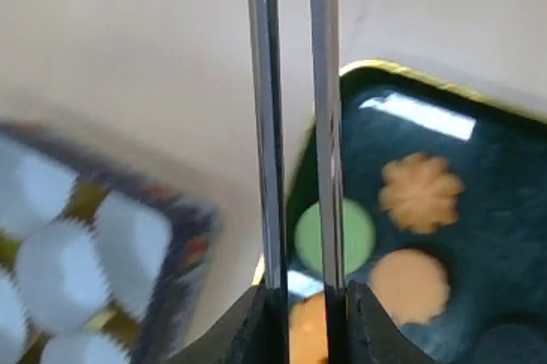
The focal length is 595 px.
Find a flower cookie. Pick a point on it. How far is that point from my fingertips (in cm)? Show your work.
Where the fingertips would meet: pixel (310, 297), depth ~ 14.9 cm
Flower cookie: pixel (420, 192), depth ~ 31.3 cm
Forward = object depth - fingertip depth = 31.3 - 14.9 = 16.4 cm
Right of the fingertips ~ 5.2 cm
Down from the fingertips ~ -3.4 cm
Total distance = sqrt(forward**2 + right**2 + down**2) = sqrt(16.4**2 + 5.2**2 + (-3.4)**2) = 17.5 cm
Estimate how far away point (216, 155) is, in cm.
36.4
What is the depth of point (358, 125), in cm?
32.4
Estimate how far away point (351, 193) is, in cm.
32.8
